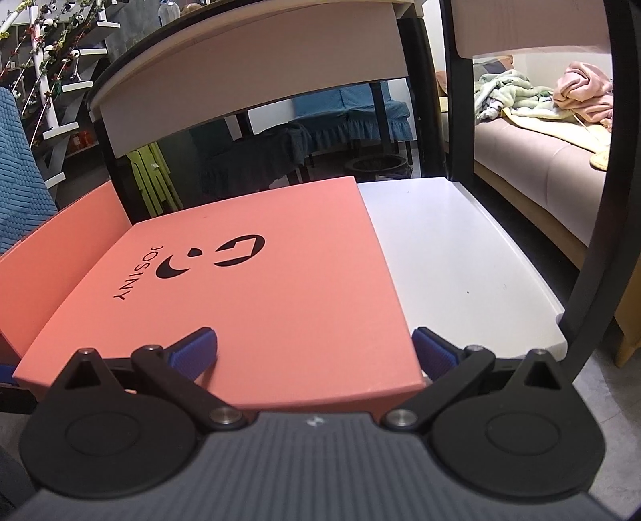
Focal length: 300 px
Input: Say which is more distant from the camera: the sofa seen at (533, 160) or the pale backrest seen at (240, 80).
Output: sofa
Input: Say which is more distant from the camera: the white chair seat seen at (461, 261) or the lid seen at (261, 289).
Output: white chair seat
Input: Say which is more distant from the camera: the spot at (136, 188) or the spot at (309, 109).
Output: spot at (309, 109)
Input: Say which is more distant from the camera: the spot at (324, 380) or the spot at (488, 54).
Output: spot at (488, 54)
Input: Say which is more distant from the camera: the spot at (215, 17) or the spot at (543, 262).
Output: spot at (543, 262)
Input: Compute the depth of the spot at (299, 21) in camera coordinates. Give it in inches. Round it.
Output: 16
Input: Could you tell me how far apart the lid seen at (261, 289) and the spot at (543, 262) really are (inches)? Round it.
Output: 34
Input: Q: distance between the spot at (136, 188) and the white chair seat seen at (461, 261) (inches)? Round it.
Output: 30
